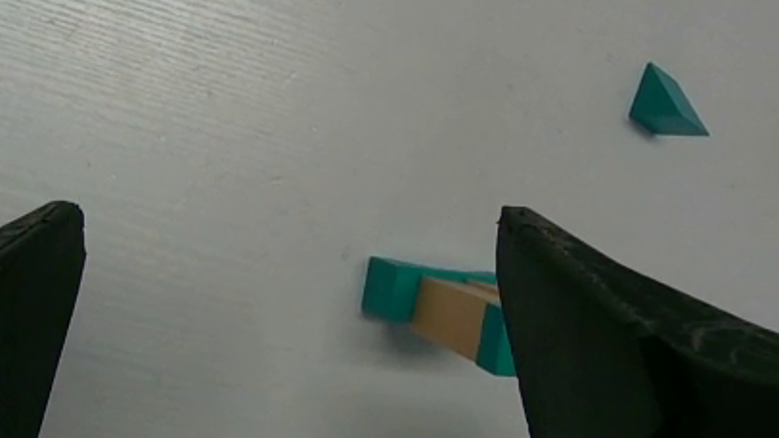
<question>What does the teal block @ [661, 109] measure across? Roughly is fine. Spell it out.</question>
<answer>three centimetres</answer>
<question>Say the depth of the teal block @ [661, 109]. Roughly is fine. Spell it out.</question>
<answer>forty-one centimetres</answer>
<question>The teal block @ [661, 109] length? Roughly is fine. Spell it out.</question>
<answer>four centimetres</answer>
